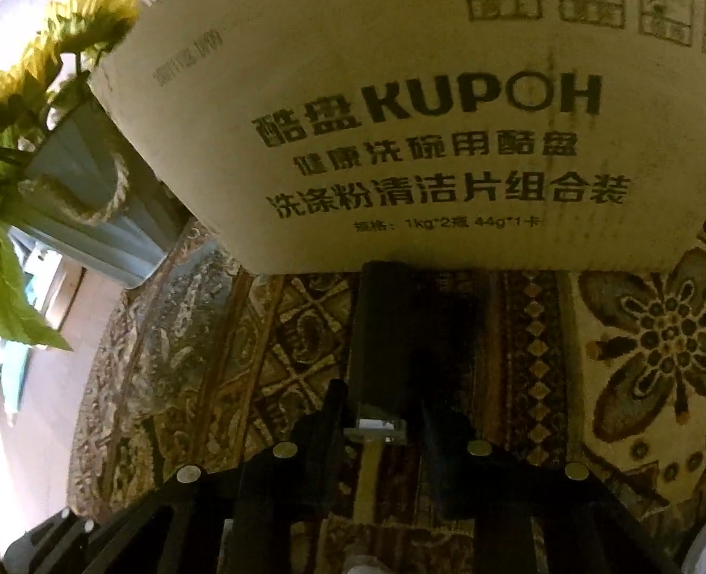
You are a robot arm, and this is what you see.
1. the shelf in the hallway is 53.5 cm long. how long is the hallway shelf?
the hallway shelf is 53.5 cm long.
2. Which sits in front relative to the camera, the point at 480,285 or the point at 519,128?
the point at 519,128
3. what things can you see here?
a cardboard box, yellow flowers, a grey bucket-like pot with a rope handle, a patterned cloth, a dark block-like object and the gripper
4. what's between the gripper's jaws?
a long, dark, block-like object
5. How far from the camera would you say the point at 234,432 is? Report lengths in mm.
about 144 mm
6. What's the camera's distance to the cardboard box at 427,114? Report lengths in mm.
about 77 mm
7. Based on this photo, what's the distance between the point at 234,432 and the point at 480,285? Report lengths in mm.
about 139 mm
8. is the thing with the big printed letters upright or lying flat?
it's standing upright.
